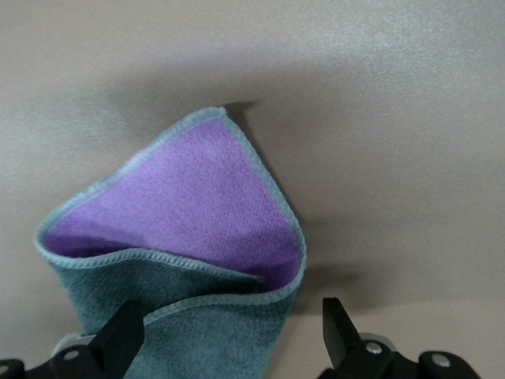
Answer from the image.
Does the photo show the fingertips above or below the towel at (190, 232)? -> below
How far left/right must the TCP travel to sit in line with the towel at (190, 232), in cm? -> 2.1 centimetres left
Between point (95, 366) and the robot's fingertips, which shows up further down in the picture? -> point (95, 366)
